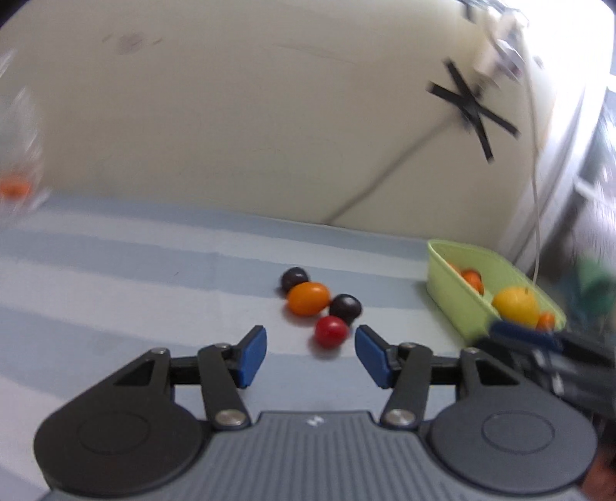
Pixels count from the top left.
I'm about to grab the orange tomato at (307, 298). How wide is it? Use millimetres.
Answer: 34 millimeters.
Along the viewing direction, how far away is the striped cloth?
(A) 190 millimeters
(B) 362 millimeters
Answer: (A) 190 millimeters
